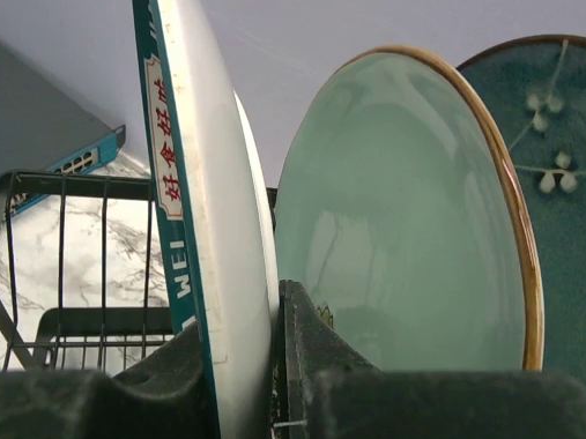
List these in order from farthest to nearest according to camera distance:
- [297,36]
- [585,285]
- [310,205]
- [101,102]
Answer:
[101,102] → [297,36] → [310,205] → [585,285]

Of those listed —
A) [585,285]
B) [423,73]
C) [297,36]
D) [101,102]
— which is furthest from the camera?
[101,102]

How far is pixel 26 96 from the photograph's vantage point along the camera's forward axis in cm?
54.9

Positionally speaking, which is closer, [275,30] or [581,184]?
[581,184]

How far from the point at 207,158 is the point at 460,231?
0.080m

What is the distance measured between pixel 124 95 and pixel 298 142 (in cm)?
37.9

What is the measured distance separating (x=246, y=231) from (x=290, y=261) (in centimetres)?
16.6

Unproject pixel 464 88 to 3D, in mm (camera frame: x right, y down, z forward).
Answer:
(46, -35, 123)

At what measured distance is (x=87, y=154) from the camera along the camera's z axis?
53.5 centimetres

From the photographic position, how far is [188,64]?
73 mm

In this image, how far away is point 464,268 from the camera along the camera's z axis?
0.122 m

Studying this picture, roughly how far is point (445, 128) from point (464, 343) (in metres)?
0.060

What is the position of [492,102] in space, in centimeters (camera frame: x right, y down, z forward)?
(8.9, -5.2, 20.5)

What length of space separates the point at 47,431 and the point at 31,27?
0.655 m

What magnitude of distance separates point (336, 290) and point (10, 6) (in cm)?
57.9

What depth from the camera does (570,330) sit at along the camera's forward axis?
171 millimetres

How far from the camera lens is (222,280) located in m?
0.072

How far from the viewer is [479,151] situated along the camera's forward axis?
11.5 cm

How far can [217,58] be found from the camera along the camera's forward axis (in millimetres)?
94

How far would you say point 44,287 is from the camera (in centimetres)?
45.4

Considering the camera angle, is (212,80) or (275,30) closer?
(212,80)

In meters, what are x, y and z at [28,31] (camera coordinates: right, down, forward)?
(-0.331, -0.235, 0.563)

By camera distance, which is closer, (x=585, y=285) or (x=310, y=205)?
(x=585, y=285)
